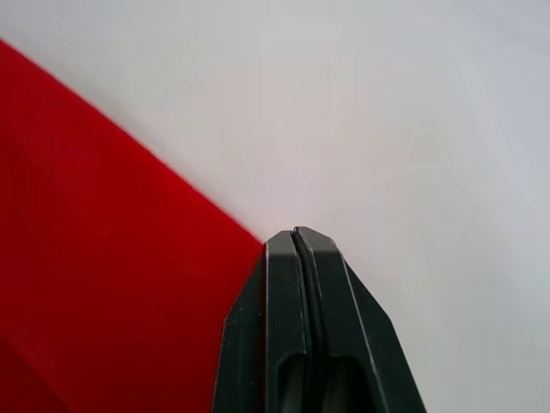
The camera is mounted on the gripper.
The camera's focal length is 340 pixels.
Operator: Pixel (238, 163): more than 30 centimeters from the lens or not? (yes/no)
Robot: no
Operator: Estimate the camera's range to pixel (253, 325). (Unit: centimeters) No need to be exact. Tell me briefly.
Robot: Seen from the camera, pixel (253, 325) lies at a depth of 6 centimeters.
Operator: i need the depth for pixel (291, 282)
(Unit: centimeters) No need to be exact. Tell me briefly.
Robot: In this image, the depth of pixel (291, 282) is roughly 7 centimeters.
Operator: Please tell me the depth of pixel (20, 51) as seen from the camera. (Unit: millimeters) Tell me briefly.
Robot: In camera coordinates, pixel (20, 51) has a depth of 156 millimeters.
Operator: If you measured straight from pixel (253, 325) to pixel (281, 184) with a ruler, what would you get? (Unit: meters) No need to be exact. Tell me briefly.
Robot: The distance of pixel (253, 325) from pixel (281, 184) is about 0.08 meters.
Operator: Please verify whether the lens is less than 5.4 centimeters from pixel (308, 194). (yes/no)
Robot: no
